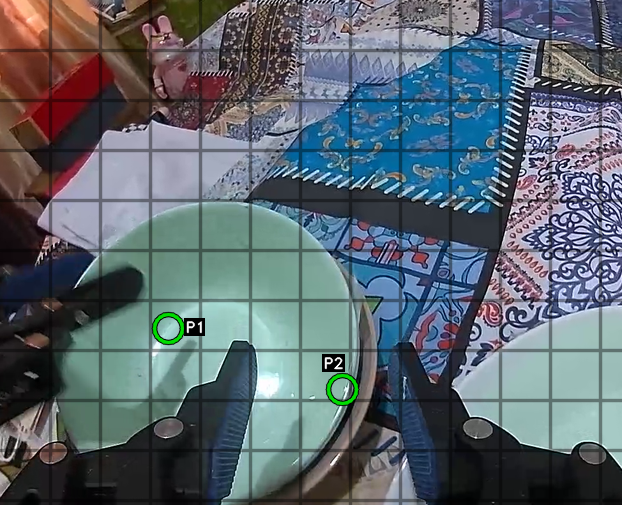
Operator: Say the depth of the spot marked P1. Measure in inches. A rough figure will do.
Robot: 8 in
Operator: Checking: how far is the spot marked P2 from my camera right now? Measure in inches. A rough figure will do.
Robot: 6 in
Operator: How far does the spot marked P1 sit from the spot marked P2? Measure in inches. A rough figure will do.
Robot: 4 in
